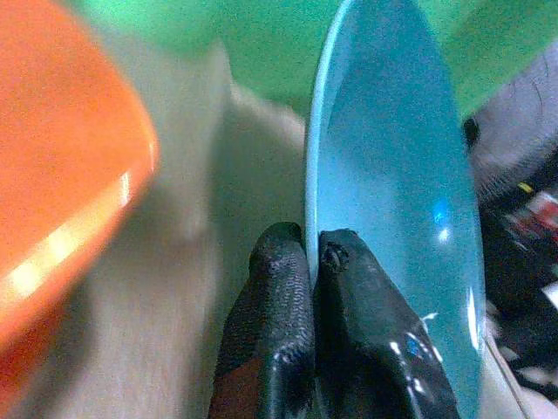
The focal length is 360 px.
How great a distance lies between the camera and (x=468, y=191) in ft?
0.752

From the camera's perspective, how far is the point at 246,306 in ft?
0.215

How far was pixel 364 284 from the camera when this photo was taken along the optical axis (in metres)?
0.068

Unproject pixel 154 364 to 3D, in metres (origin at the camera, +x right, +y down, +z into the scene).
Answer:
(-0.044, 0.054, 0.123)

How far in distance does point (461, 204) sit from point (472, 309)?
0.065 meters

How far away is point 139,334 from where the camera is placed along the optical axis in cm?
12.7

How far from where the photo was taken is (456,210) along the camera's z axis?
22.5cm

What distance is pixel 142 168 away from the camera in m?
0.115

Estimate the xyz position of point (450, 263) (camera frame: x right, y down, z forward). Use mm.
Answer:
(105, 34, 220)

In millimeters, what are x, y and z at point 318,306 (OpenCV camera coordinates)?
(8, 20, 74)

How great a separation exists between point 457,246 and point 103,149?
0.205 meters

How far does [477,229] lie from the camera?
229 mm

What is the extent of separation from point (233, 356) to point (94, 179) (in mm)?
83

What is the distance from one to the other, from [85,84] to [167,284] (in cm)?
8.1

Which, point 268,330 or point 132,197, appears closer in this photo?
point 268,330

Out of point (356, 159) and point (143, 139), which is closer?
point (143, 139)

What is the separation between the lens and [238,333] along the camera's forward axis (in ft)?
0.205

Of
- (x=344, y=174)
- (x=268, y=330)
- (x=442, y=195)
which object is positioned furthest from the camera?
(x=442, y=195)

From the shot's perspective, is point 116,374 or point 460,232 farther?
point 460,232

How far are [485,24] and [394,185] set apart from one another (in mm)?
179

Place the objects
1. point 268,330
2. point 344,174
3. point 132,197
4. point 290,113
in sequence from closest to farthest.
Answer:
1. point 268,330
2. point 132,197
3. point 344,174
4. point 290,113

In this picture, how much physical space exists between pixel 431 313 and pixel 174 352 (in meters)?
0.150

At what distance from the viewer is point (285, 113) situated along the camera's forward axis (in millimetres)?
314
